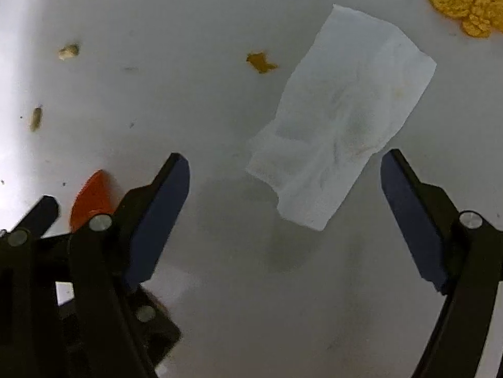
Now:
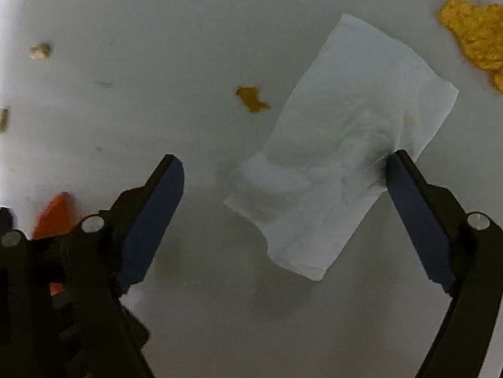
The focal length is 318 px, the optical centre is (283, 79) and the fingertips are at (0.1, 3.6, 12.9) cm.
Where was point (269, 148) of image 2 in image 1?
[276, 122]
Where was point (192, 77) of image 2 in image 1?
[208, 54]
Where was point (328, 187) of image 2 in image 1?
[326, 152]
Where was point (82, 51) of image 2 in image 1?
[107, 47]
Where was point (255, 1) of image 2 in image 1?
out of view
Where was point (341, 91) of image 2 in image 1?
[336, 70]
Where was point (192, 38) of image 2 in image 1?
[205, 22]
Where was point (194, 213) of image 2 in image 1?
[216, 173]
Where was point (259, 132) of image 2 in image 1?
[268, 96]
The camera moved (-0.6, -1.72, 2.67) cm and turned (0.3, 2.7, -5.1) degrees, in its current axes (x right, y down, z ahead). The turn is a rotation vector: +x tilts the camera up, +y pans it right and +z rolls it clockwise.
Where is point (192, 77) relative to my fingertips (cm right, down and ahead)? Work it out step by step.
In image 1: (208, 54)
Lens distortion: small
Without the rotation = (208, 54) rotated by (-0.3, -2.7, 5.1) degrees = (195, 48)
Shift in y = 48 − 77 = -29 px
Pixels from centre = 48 − 79 = -31 px
Depth = (focal length × move down − pixels from centre × move ahead) ÷ shift = (318 × (-1.72) − (-31) × 2.67) ÷ (-29) = (-546.96 − (-82.77)) ÷ (-29) = -464.19 ÷ (-29) = 16.0 cm
Right of the camera = (x − centre x) × depth ÷ focal length = (192 − 283) × 16.0 ÷ 318 = -4.6 cm
Down from the camera = (y − centre y) × depth ÷ focal length = (77 − 79) × 16.0 ÷ 318 = -0.1 cm
Offset = (right, down, depth) − fingertips = (-4.6, -0.1, 16.0) − (0.1, 3.6, 12.9) = (-4.7, -3.7, 3.1) cm
If I closed now, would that point be between the fingertips? no
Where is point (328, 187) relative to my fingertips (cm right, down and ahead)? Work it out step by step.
In image 1: (326, 152)
Lens distortion: too large to triangulate
Depth by eye ≈ 12.3 cm
Right of the camera ≈ 1.8 cm
Down from the camera ≈ 4.4 cm
Offset = (right, down, depth) − fingertips = (1.8, 4.4, 12.3) − (0.1, 3.6, 12.9) = (1.7, 0.8, -0.6) cm
If I closed now, would that point be between the fingertips? yes
